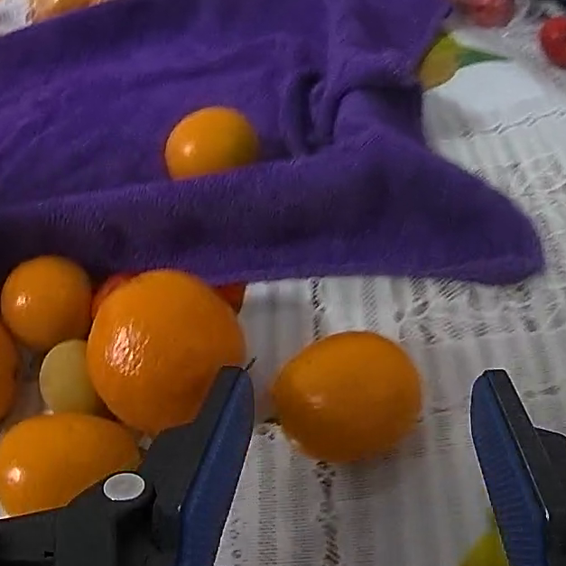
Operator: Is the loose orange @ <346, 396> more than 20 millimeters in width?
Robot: yes
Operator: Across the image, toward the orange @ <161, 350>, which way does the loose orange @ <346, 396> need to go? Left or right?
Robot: left
